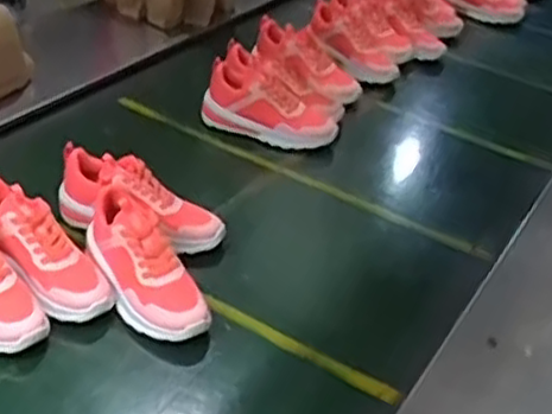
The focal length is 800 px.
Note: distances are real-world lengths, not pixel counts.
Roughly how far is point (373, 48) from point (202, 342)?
1.060 m

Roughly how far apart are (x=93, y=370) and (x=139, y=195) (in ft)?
0.863

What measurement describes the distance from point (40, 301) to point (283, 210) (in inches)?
21.58

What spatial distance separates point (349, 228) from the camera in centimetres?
142.2

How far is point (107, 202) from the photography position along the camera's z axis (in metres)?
1.039

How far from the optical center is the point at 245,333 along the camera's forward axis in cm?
100.2

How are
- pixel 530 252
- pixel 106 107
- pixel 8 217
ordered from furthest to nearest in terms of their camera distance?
pixel 106 107
pixel 530 252
pixel 8 217

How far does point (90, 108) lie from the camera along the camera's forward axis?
1.441 metres

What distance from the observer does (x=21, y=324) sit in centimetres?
90.1

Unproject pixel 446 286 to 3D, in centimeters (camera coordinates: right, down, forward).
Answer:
(30.0, 14.0, 142.8)

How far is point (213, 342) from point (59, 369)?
18.8cm

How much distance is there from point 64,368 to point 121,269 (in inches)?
5.44

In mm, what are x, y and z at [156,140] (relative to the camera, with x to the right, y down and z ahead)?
(-224, -124, 1492)

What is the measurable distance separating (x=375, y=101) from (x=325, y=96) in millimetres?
160

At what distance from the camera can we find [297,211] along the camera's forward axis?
141.4cm

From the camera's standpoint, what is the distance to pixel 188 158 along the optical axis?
5.003 ft

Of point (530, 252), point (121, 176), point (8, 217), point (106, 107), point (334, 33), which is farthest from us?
point (334, 33)

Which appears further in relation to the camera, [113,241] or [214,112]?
[214,112]

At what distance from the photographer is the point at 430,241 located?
1340 millimetres

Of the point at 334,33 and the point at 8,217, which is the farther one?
the point at 334,33

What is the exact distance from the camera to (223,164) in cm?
149.7

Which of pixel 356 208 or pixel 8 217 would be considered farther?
pixel 356 208

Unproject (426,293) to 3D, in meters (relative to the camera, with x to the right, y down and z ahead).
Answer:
(0.274, 0.158, 1.474)
